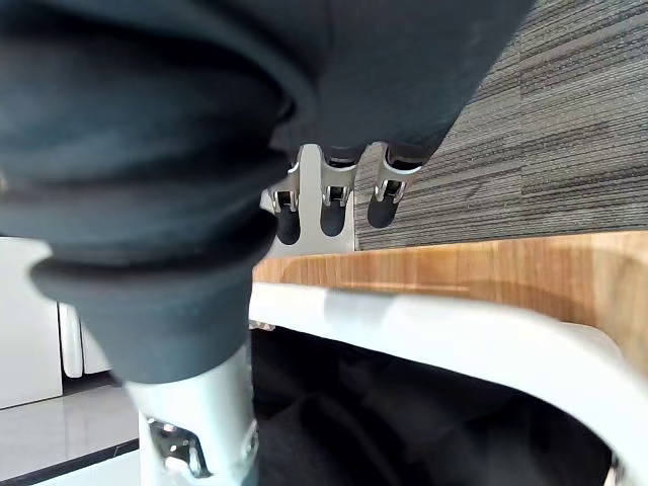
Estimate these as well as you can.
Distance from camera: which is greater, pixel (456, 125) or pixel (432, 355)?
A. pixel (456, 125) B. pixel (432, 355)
A
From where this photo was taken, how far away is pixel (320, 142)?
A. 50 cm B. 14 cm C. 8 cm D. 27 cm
C
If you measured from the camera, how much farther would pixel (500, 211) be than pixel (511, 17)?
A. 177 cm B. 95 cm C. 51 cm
C
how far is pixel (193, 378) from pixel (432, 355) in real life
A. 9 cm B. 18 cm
A
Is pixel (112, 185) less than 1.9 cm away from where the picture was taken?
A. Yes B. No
B
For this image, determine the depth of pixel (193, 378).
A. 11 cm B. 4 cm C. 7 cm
C
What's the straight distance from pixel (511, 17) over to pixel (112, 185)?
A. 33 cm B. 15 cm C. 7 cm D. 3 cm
C
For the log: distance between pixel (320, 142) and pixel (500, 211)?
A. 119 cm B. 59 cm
B
